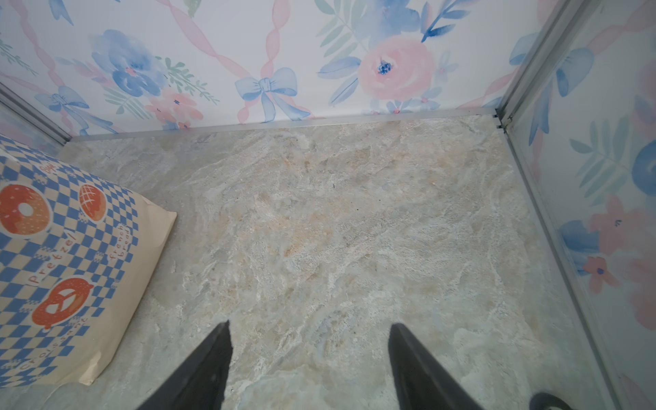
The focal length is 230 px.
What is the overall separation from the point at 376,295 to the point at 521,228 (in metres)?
0.242

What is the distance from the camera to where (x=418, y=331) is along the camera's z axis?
305mm

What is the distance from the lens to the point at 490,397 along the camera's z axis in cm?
26.5

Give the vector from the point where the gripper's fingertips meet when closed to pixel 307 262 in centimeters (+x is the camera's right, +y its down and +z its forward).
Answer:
(-0.4, 3.7, 28.2)

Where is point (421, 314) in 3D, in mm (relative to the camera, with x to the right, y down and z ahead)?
(152, 139, 313)

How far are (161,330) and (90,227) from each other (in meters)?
0.191

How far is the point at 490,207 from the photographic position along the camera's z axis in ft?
1.211

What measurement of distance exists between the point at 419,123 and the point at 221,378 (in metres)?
0.528

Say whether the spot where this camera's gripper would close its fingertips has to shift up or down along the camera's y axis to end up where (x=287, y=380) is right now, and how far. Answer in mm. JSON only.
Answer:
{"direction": "down", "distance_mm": 168}

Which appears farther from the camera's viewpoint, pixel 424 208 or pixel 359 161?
pixel 359 161

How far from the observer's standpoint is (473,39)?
1.314 feet

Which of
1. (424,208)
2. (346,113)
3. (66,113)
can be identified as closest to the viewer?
(424,208)

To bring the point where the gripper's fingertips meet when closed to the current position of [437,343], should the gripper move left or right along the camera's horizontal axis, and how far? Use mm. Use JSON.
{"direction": "right", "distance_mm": 165}

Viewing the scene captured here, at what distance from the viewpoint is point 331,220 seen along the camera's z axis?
1.333 feet

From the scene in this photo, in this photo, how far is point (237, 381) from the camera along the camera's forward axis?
0.268 ft

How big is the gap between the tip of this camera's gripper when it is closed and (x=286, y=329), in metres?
0.270

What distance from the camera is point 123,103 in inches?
23.31

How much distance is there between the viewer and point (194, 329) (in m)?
0.357

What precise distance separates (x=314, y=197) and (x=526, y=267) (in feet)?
1.086

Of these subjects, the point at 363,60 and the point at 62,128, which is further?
the point at 62,128

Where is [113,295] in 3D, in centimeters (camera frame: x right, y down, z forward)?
(-26.8, 11.5, 31.3)

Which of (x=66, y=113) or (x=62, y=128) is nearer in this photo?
(x=66, y=113)

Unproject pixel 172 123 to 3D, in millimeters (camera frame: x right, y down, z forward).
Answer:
(-378, -210, 630)

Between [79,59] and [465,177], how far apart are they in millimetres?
830

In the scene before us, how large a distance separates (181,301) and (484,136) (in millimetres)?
612

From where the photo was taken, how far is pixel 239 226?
1.424 ft

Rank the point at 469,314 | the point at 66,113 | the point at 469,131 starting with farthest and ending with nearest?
1. the point at 66,113
2. the point at 469,131
3. the point at 469,314
